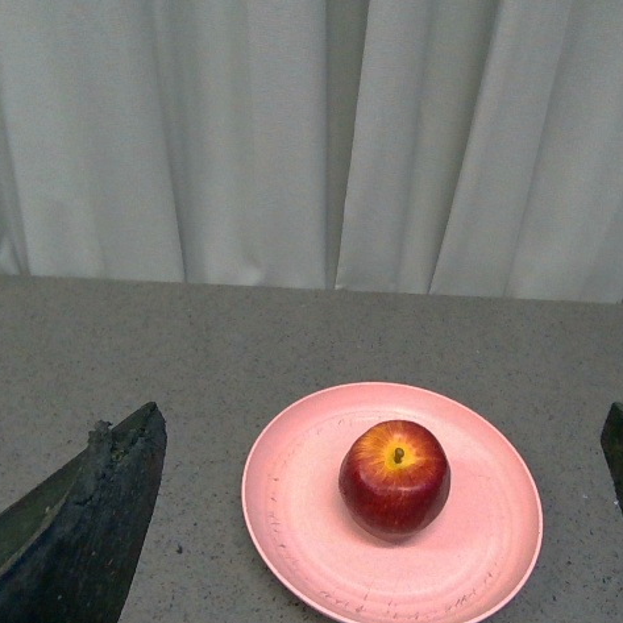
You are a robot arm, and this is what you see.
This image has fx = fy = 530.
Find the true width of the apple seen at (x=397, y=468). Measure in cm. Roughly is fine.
8
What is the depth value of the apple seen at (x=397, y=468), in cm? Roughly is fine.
36
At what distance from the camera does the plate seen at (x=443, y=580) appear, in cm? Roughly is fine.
37
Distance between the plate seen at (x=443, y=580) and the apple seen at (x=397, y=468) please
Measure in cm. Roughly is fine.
9
